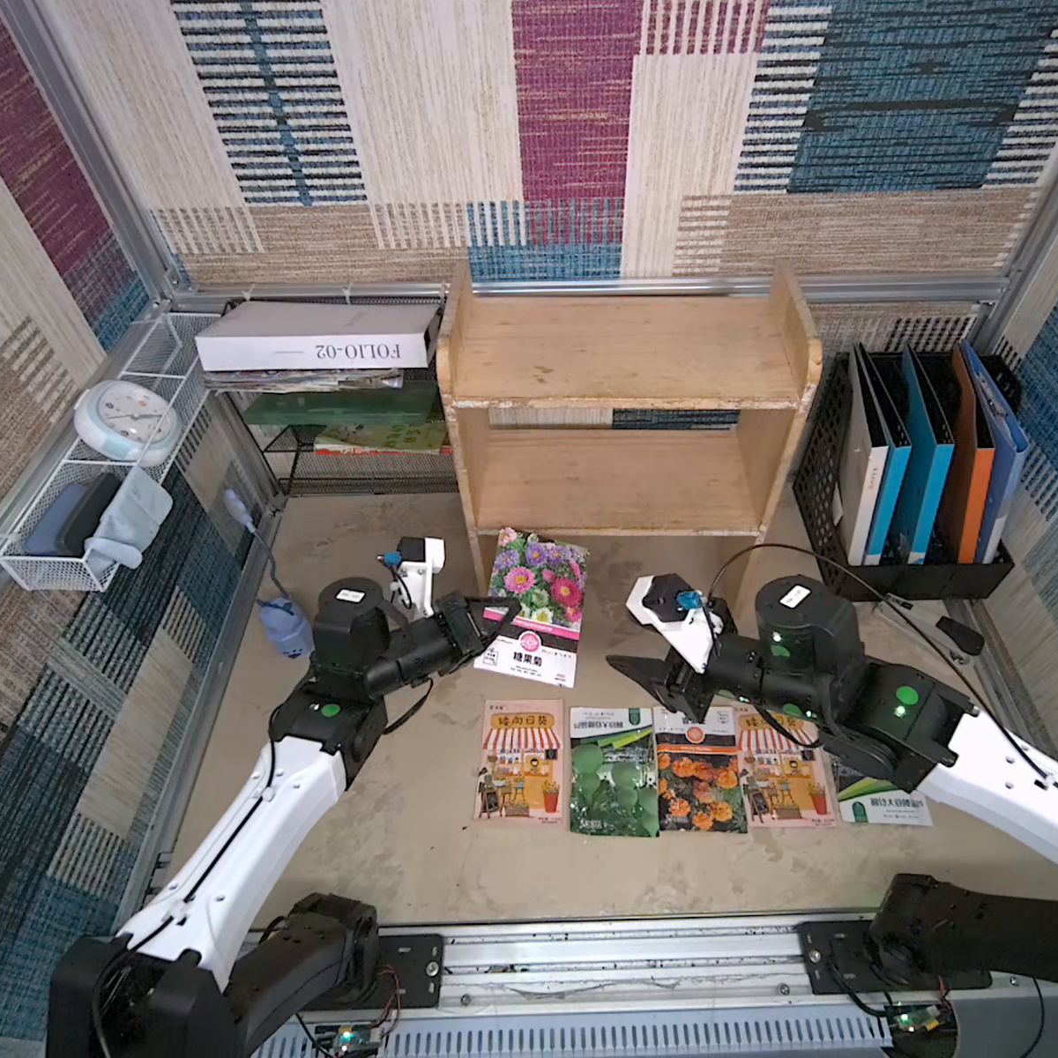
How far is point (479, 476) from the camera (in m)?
0.947
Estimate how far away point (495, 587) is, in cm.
74.7
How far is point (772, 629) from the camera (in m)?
0.496
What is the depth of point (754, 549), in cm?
55.4
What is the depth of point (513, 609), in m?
0.743
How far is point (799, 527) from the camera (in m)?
1.177
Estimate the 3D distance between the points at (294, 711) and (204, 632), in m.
0.579
